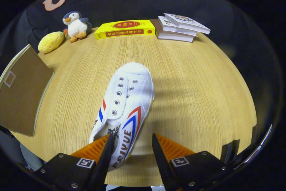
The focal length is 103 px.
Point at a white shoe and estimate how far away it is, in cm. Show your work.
Location: (125, 109)
Edge pixels: (100, 107), (142, 124)
Span in pixels = sqrt((142 - 100)^2 + (124 - 107)^2) = 45 px
Actual span ≈ 7.3 cm
Distance = focal length * actual span / span in pixels = 103 * 7.3 / 45 = 16.7 cm
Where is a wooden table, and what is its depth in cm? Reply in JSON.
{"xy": [194, 102], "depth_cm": 19.8}
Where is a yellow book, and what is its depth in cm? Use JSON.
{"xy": [125, 29], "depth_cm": 33.5}
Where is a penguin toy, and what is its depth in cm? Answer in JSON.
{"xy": [76, 26], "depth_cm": 34.6}
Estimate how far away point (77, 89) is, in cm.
24.1
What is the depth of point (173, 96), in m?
0.211
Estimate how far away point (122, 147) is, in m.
0.126
